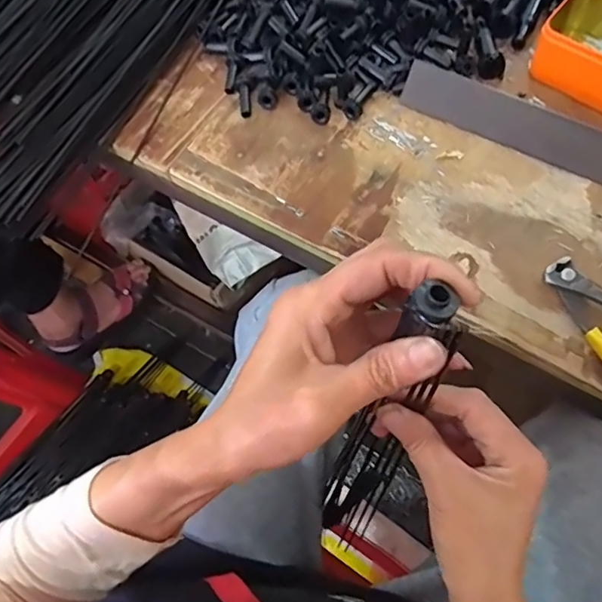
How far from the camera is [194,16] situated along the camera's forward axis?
55.6cm

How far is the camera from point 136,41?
1.770 feet

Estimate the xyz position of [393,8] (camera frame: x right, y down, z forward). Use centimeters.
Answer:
(8.8, -27.3, 52.0)

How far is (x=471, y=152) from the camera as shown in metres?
0.48

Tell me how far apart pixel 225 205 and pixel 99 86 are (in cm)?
16.7

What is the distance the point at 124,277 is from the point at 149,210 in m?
0.16

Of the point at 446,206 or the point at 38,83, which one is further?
the point at 38,83

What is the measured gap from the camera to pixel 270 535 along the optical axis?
0.47 m

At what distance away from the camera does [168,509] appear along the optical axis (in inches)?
11.62

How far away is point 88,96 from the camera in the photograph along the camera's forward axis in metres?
0.52

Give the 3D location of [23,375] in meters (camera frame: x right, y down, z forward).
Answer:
(-0.527, 0.144, 1.046)

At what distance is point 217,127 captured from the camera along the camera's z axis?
523 mm

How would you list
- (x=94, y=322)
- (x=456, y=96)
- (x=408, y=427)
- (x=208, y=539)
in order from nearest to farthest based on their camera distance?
(x=408, y=427)
(x=208, y=539)
(x=456, y=96)
(x=94, y=322)

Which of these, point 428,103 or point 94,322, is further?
point 94,322

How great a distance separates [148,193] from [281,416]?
1024 millimetres

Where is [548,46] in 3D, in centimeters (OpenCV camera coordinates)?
(22.1, -22.5, 48.0)

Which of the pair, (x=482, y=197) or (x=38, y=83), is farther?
(x=38, y=83)

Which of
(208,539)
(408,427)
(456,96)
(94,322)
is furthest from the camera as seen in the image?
(94,322)

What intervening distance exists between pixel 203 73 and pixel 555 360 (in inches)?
16.72

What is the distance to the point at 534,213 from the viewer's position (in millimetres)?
447

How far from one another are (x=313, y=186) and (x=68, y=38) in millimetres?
273

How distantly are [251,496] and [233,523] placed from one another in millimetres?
27

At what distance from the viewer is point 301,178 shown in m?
0.49
